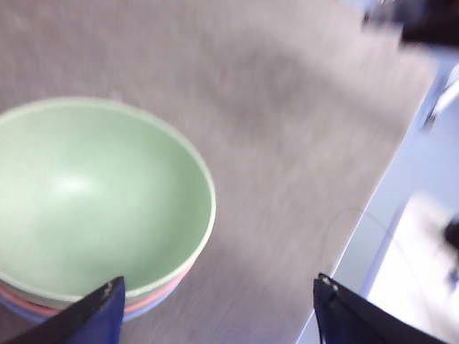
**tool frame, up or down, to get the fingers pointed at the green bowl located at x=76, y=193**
down

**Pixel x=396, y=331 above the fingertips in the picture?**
no

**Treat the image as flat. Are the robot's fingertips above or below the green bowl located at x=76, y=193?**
below

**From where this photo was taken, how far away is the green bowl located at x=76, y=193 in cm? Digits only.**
33.2

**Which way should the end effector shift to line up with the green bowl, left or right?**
left

